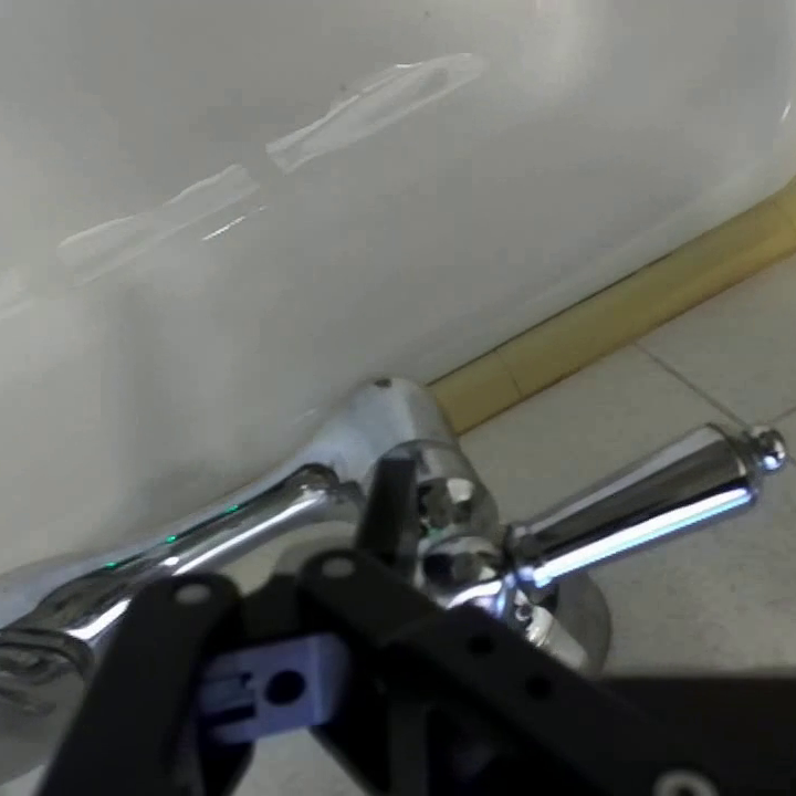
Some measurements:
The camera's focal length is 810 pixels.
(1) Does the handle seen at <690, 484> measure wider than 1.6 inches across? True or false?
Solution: false
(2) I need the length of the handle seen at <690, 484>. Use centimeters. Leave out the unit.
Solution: 6.3
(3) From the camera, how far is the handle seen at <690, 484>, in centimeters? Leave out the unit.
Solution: 16.9
